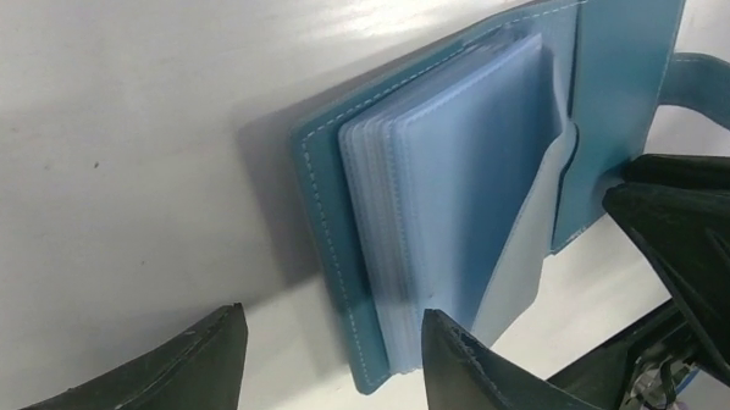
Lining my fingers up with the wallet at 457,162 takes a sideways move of 3 centimeters right.
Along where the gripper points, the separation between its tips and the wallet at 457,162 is 3 centimeters.
